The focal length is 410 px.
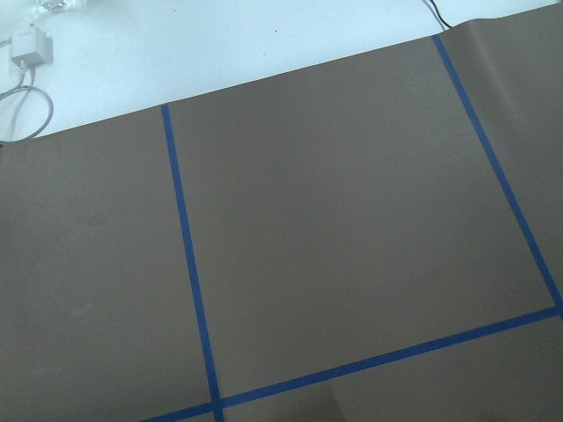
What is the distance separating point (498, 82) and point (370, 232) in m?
0.280

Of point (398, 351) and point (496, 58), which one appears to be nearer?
point (398, 351)

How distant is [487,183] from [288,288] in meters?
0.283

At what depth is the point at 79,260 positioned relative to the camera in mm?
521

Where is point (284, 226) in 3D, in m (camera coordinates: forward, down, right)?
(0.515, 0.017, 0.004)

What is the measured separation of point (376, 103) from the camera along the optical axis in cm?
56.1

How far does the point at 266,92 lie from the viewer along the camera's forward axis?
1.899ft

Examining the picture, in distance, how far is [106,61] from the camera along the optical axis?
71.9 cm

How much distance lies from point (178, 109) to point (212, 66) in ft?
0.529

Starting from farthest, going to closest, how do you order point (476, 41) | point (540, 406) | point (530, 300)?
point (476, 41), point (530, 300), point (540, 406)

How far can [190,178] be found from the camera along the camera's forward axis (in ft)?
1.790

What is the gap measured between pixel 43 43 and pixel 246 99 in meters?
0.439

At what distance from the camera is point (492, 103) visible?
547mm

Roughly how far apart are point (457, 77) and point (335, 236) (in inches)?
11.27

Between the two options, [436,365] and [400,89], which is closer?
[436,365]

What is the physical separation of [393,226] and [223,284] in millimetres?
222

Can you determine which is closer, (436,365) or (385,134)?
(436,365)

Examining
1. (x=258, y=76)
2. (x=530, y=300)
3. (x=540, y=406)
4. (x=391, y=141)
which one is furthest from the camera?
(x=258, y=76)

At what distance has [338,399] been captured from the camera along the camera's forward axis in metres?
0.448

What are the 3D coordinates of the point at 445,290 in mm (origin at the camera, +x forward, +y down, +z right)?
(476, 91, 191)

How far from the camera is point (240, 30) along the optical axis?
72.2 cm

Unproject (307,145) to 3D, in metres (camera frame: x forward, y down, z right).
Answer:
(0.548, -0.090, 0.035)

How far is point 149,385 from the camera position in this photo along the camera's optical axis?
0.467 m
